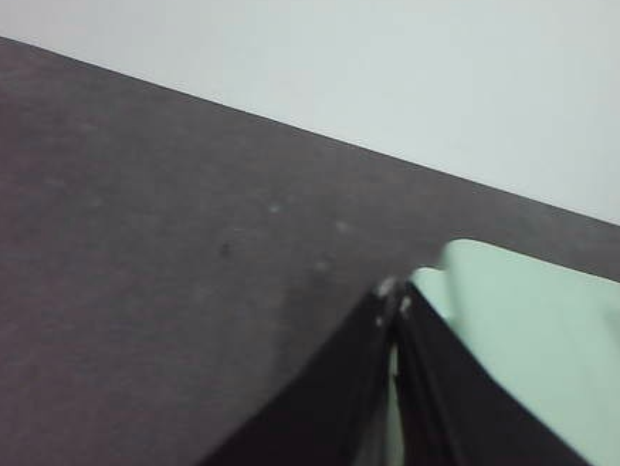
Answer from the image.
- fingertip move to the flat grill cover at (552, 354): 8.8 cm to the right, then 16.2 cm down, then 19.3 cm forward
